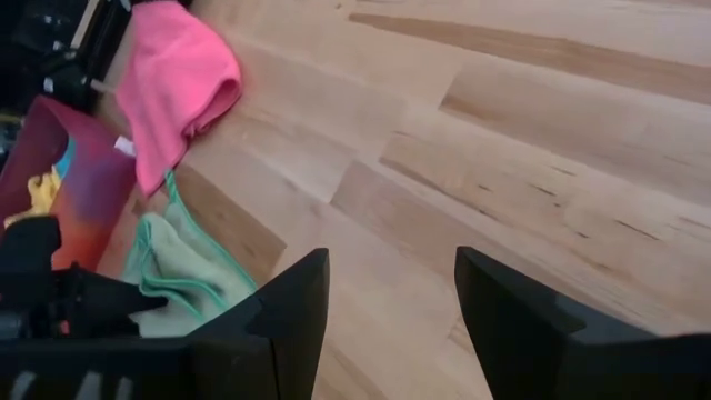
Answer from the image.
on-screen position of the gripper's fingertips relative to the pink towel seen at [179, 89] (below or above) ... Below.
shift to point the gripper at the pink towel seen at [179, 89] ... Left: 19 cm, then up: 4 cm.
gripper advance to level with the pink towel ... 27 cm.
